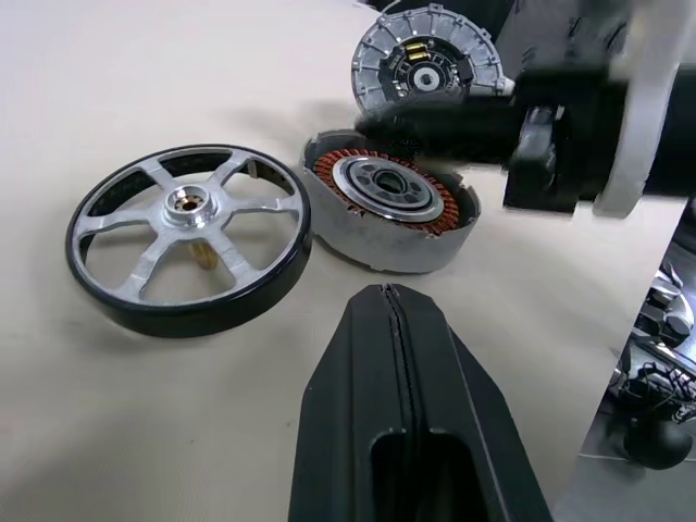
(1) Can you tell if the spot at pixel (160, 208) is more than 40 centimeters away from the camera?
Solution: No.
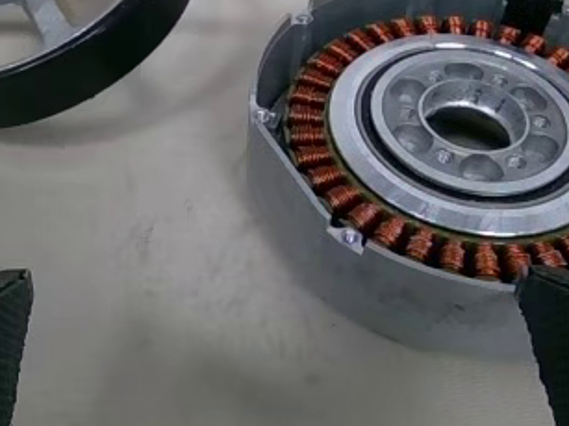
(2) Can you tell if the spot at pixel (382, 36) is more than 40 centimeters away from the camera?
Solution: No.
